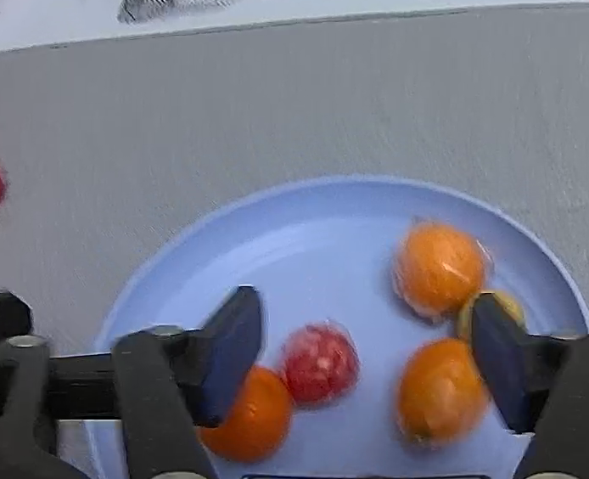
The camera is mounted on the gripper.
Question: How far back is the point at (255,49) relative to the point at (396,431), as seen by the camera?
Answer: around 227 millimeters

Question: What's the z-distance of the point at (421,155) from the camera?
Answer: around 350 millimeters

Question: Which one is more distant from the lens: the point at (86,182) or the point at (545,217)?
Answer: the point at (86,182)

Question: Estimate the distance between the camera and the point at (71,48).
Answer: around 522 millimeters

